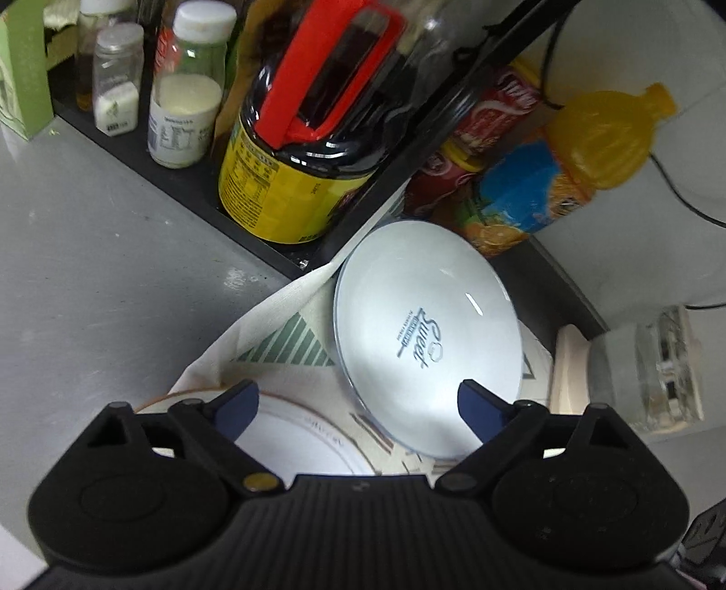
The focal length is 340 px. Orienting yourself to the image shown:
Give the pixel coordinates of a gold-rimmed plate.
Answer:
(300, 440)

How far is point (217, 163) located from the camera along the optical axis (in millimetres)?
233

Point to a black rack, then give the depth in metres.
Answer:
[182, 182], 0.215 metres

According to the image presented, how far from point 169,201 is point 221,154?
0.180 feet

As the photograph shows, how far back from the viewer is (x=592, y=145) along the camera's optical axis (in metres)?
0.19

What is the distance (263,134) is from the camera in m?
0.15

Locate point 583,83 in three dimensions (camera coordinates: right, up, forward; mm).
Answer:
(204, 200, 207)

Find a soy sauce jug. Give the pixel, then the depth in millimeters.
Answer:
(309, 150), 164 millimeters

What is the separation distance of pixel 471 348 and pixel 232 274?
22.4cm

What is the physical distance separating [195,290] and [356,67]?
0.17 meters

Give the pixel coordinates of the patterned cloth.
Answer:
[282, 336]

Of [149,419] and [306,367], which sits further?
[306,367]

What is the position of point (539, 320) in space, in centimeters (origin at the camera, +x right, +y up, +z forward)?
(23.0, -2.3, 38.8)

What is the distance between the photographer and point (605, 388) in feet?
1.00

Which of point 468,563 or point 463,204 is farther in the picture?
point 463,204

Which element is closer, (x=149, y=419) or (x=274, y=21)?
(x=149, y=419)

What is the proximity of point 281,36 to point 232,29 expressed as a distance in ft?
0.10

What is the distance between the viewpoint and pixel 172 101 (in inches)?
6.87

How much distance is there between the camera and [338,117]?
0.16 meters

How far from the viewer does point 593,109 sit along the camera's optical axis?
0.584ft

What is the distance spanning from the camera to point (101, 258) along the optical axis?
18.7cm
